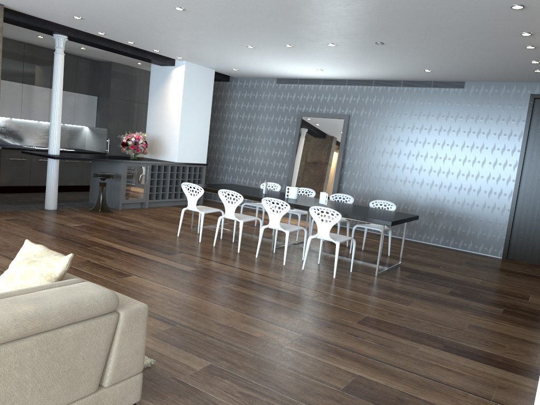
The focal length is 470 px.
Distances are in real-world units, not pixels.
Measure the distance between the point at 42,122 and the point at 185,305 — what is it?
26.2 ft

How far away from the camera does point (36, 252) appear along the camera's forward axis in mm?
2695

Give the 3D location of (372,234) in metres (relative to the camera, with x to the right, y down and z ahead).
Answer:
(1.98, 0.63, 9.06)

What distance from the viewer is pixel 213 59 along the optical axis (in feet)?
29.2

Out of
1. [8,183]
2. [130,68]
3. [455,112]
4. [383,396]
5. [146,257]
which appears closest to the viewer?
[383,396]

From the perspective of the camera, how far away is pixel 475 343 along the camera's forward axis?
13.1ft

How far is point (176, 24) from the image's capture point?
6470mm

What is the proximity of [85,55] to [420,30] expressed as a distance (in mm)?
7536

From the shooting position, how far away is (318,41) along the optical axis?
259 inches

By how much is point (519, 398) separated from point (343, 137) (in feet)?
22.8

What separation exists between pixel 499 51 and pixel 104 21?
546 centimetres

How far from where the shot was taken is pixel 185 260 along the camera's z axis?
5663 mm

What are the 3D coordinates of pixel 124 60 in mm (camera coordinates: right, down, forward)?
(-3237, -3143, 10382)

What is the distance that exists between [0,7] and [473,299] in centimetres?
719

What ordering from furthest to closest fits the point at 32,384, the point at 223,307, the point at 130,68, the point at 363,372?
1. the point at 130,68
2. the point at 223,307
3. the point at 363,372
4. the point at 32,384

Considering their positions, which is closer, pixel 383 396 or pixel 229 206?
pixel 383 396

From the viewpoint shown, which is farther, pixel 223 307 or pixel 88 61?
pixel 88 61

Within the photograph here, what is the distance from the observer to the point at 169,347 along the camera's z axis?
3277 millimetres

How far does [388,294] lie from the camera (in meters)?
5.17

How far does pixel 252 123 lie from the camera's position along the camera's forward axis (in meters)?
10.8

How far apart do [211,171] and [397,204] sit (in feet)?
15.5

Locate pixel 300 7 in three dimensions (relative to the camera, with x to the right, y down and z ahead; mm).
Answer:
(335, -2116, 5079)
